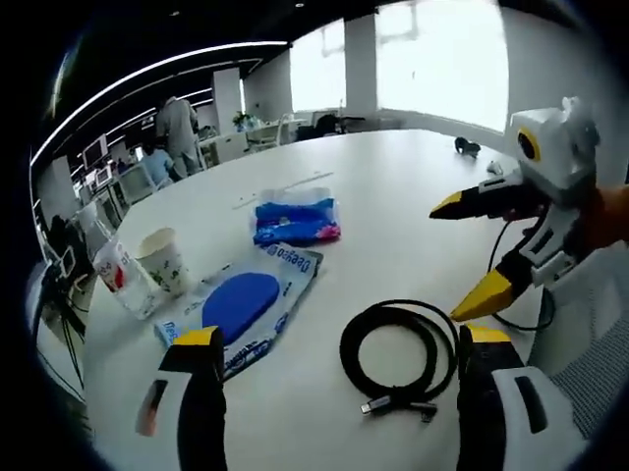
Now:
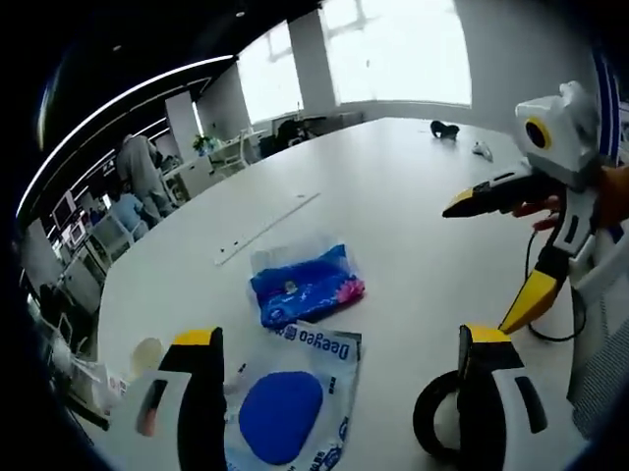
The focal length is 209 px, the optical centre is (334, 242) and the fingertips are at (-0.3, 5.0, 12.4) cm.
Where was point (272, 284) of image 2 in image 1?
[271, 215]
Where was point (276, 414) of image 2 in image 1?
[236, 300]
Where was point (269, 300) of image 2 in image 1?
[265, 227]
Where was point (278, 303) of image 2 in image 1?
[271, 229]
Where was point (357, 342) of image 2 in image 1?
[317, 261]
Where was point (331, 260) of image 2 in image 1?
[320, 209]
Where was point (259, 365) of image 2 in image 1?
[240, 267]
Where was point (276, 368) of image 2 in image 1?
[252, 270]
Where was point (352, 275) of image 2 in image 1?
[333, 222]
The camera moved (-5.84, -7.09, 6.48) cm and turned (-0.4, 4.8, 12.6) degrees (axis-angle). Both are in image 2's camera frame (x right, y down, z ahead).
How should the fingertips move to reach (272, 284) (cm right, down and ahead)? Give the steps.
Match in image 1: (271, 215)
Lens distortion: small
Corrected for the turn = (271, 215) rotated by (0.4, -4.8, -12.6) degrees = (247, 229)
Parallax in y = 229 - 284 = -55 px
Pixels from centre = 229 - 242 = -13 px
Depth = (focal length · move down - pixels from centre · move ahead) / parallax = (209 · (-7.09) - (-13) · 6.48) / (-55) = (-1481.81 - (-84.24)) / (-55) = -1397.57 / (-55) = 25.4 cm
Right of the camera ≈ -8.0 cm
Down from the camera ≈ 5.4 cm
From the fingertips = (right, down, depth) - fingertips = (-8.0, 5.4, 25.4) - (-0.3, 5.0, 12.4) = (-7.7, 0.4, 13.0) cm
Between the fingers? no
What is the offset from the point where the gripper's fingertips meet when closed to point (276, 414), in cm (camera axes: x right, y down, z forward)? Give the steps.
Match in image 1: (236, 300)
Lens distortion: too large to triangulate
Estimated depth ≈ 14.0 cm
Right of the camera ≈ -5.5 cm
Down from the camera ≈ 16.3 cm
From the fingertips = (right, down, depth) - fingertips = (-5.5, 16.3, 14.0) - (-0.3, 5.0, 12.4) = (-5.2, 11.3, 1.6) cm
Between the fingers? no
